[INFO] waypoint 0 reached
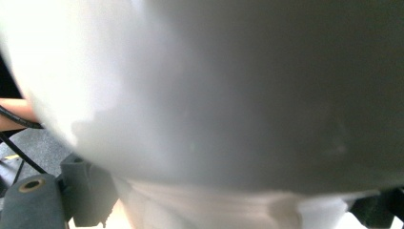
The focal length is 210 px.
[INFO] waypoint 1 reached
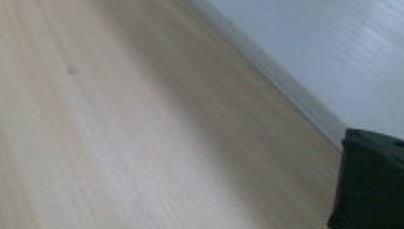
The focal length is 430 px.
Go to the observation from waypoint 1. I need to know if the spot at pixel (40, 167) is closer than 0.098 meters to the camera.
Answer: no
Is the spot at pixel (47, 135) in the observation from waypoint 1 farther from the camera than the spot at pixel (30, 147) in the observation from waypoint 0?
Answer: no
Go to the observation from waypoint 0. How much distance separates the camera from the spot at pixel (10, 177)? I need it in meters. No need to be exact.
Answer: around 1.2 meters
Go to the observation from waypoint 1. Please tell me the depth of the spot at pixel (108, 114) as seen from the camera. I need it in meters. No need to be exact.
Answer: around 0.2 meters
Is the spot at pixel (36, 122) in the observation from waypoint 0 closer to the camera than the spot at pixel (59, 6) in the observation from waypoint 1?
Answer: no
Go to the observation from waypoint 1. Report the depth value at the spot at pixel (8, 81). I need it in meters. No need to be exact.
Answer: around 0.2 meters
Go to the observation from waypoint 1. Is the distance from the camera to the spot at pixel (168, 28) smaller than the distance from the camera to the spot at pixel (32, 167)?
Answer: no
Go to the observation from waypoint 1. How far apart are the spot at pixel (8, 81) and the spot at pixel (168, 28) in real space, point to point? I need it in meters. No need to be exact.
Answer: around 0.1 meters
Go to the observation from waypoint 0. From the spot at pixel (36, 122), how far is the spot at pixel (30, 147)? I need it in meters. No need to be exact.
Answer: around 1.3 meters
